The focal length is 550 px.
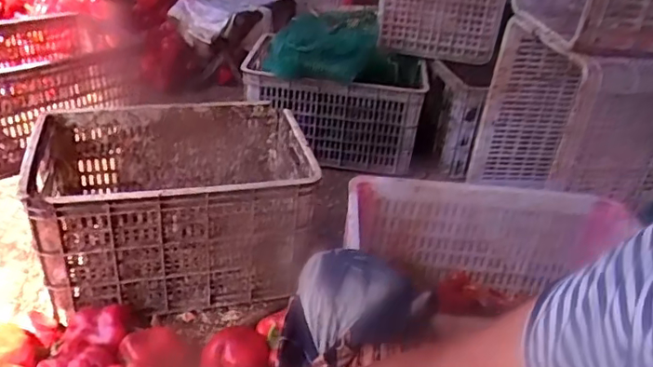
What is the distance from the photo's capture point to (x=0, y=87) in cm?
139.2

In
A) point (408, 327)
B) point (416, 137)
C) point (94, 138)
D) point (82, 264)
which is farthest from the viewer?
point (416, 137)

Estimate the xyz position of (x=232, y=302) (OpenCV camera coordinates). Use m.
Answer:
(-0.196, 0.246, 1.142)

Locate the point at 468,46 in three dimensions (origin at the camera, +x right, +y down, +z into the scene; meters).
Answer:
(0.421, -0.407, 1.631)

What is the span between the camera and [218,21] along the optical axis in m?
1.824

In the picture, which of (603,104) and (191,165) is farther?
(191,165)

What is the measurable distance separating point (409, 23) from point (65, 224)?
1.125 meters

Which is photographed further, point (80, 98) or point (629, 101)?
point (80, 98)

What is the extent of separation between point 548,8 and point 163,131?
962mm

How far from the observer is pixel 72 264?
97.8 centimetres

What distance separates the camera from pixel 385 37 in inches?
64.67

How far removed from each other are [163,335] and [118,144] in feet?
1.702

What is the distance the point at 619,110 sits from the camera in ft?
3.529

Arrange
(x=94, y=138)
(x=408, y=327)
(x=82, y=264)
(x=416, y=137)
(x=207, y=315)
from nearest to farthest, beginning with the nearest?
(x=408, y=327)
(x=82, y=264)
(x=207, y=315)
(x=94, y=138)
(x=416, y=137)

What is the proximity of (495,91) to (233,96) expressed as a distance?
42.21 inches

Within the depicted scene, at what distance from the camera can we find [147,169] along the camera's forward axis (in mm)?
1315

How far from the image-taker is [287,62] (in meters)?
1.416

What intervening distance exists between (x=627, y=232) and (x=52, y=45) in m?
1.789

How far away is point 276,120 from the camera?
132.2 centimetres

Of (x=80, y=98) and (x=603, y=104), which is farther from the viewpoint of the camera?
(x=80, y=98)

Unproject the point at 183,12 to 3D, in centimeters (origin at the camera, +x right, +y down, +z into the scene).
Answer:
(-45.8, -54.7, 176.3)

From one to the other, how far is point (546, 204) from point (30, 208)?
929mm

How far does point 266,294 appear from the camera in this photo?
118.7cm
